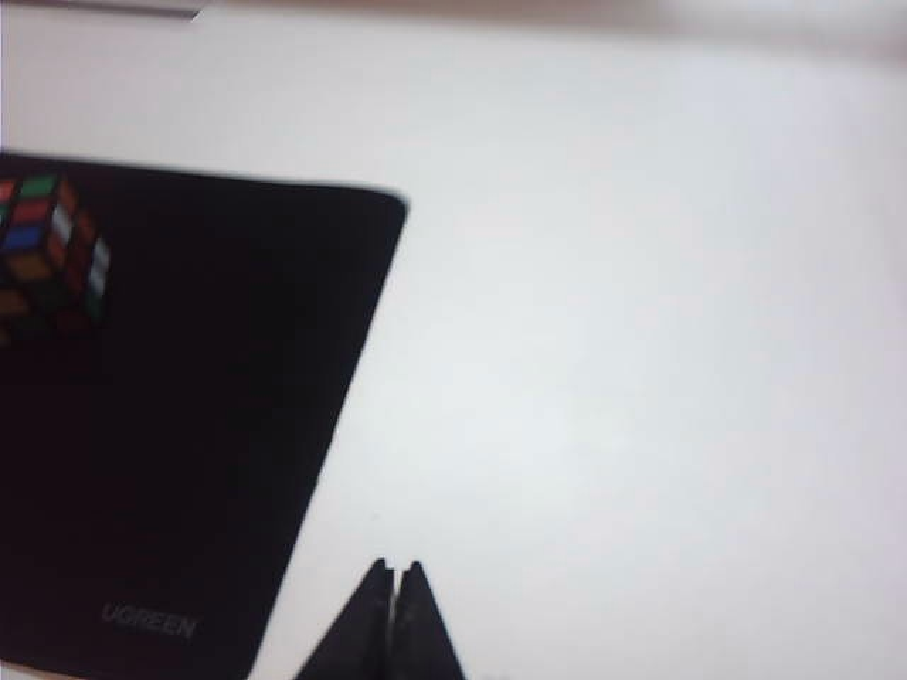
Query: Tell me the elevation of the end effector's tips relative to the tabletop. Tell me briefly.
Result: The drop is 15.4 centimetres.
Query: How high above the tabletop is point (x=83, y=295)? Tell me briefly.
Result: Its height is 2.3 centimetres.
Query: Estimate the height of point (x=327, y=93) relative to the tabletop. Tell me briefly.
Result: It's 0.0 centimetres up.
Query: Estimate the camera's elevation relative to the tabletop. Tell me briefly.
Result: The camera is at 25.1 centimetres.
